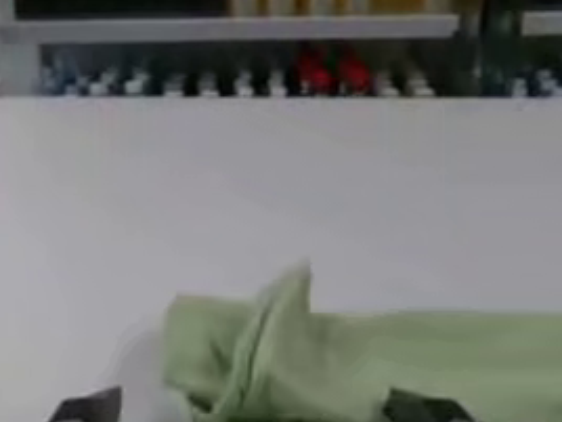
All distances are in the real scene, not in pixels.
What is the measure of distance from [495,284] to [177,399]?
0.168 meters

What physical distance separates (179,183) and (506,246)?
0.640ft

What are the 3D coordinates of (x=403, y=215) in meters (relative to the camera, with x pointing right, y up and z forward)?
(0.069, -0.003, 0.402)

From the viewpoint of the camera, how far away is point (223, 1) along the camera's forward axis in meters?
1.332

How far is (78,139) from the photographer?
499 mm

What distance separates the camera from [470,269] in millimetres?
351

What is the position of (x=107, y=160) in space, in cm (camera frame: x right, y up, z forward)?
(-12.0, 3.4, 46.7)

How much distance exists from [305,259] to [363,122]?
0.693ft

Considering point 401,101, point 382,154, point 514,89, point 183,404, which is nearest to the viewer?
point 183,404

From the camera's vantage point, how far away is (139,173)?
17.67 inches

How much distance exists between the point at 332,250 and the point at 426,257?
1.88 inches

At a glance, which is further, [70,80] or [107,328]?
[70,80]

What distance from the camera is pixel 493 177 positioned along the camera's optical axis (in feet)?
1.479

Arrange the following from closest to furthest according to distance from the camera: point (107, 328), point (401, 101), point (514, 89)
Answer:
point (107, 328), point (401, 101), point (514, 89)

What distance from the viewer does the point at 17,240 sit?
36.3 centimetres

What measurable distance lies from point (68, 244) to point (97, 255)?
0.021m

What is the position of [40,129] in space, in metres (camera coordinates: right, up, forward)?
(-0.188, 0.064, 0.522)

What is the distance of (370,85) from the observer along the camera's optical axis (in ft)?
4.864

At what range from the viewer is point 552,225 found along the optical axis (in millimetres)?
393

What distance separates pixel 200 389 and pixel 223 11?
1.171 metres

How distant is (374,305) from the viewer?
12.49 inches

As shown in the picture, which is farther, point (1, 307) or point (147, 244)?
point (147, 244)

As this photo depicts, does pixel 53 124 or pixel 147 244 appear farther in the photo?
pixel 53 124
